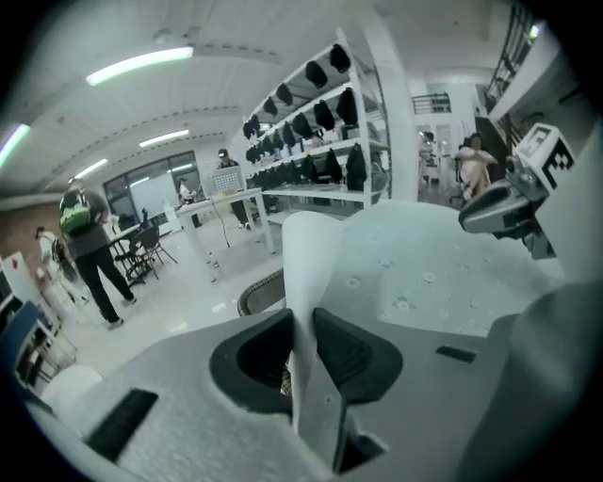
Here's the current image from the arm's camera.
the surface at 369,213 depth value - 0.47 metres
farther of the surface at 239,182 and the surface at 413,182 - the surface at 239,182
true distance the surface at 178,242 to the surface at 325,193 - 3.44 metres
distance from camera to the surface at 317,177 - 1.29 metres
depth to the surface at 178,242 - 2.72 metres
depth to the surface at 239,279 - 1.32 metres
